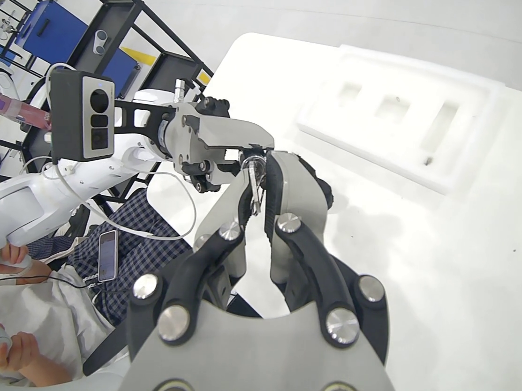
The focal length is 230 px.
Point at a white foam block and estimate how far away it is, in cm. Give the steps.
Pixel: (414, 117)
Endpoints: (330, 74), (476, 140)
Size in pixels = √((476 − 330)² + (140 − 74)²) = 160 px
Real size ≈ 29.6 cm
Depth = focal length × real size / size in pixels = 230 × 29.6 / 160 = 42.5 cm
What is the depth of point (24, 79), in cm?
272.1
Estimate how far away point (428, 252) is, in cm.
36.2
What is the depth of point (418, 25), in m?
1.061
